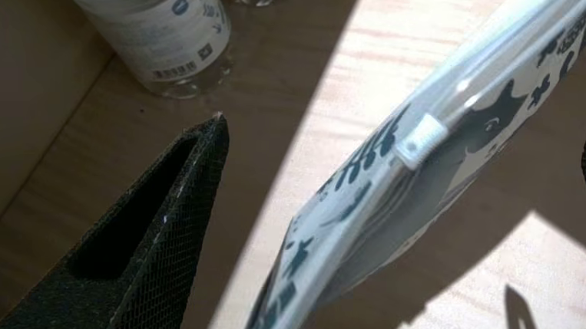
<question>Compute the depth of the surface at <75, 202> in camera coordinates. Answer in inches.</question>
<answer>12</answer>
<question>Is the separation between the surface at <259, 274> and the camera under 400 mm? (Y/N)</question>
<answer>Y</answer>
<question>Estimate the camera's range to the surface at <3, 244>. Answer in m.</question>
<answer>0.31</answer>
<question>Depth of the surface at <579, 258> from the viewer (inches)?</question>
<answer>9</answer>
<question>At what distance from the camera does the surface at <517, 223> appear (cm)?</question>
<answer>25</answer>
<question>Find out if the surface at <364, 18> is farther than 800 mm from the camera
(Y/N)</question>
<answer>N</answer>
